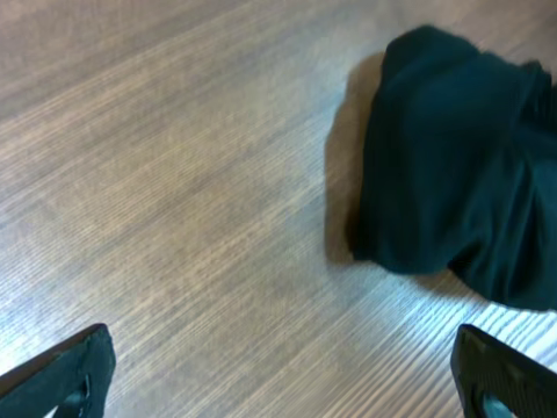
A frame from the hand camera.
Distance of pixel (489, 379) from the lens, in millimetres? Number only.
78
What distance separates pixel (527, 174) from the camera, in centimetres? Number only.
26.4
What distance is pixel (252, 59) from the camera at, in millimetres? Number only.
280
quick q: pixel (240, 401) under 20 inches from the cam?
Yep
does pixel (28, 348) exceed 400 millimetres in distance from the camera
Nope
